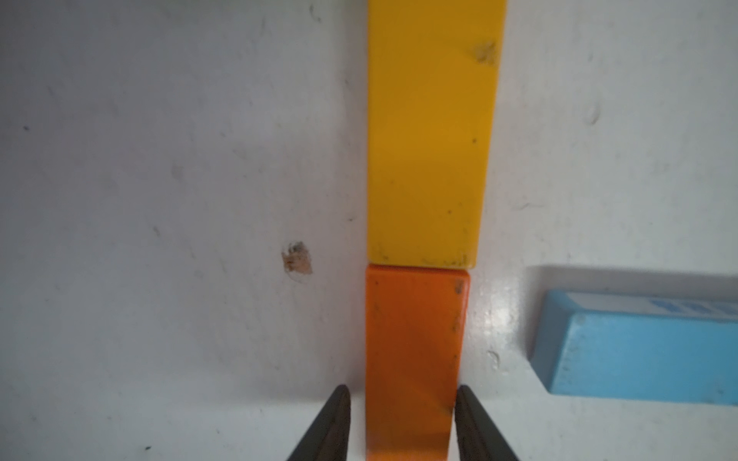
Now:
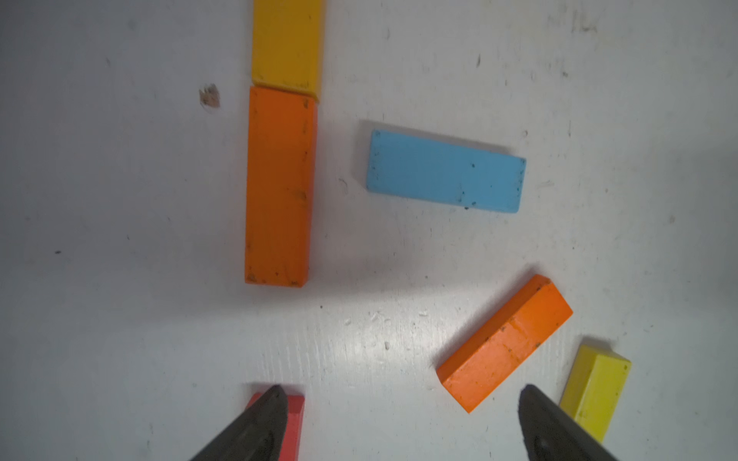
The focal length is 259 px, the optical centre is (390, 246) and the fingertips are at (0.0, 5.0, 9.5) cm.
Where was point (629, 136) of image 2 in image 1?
out of view
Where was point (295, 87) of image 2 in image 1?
[441, 265]
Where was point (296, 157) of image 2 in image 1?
[441, 366]
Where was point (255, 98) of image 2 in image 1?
[375, 288]
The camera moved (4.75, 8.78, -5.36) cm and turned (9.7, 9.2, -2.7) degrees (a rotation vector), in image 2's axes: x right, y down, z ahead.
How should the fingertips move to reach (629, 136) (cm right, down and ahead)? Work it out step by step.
Same point in image 1: out of view, so can't triangulate
Depth ≈ 16.2 cm
Right of the camera ≈ 14.9 cm
Down from the camera ≈ -6.6 cm
Offset = (right, down, depth) - fingertips = (14.9, -6.6, 16.2) - (0.0, 5.0, 9.5) = (14.9, -11.6, 6.7) cm
Between the fingers? no
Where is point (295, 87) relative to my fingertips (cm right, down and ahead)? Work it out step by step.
Same point in image 1: (441, 265)
Lens distortion: small
Corrected for the turn = (441, 265) rotated by (-9.7, -9.2, 2.7) degrees = (398, 311)
Parallax in y = 311 - 87 = 224 px
Pixels from centre = 311 - 246 = 65 px
Depth = (focal length * move down - pixels from centre * move ahead) / parallax = (259 * 8.78 - 65 * (-5.36)) / 224 = (2274.02 - (-348.4)) / 224 = 2622.42 / 224 = 11.7 cm
Right of the camera ≈ -4.4 cm
Down from the camera ≈ -6.8 cm
Offset = (right, down, depth) - fingertips = (-4.4, -6.8, 11.7) - (0.0, 5.0, 9.5) = (-4.4, -11.8, 2.2) cm
Between the fingers? no
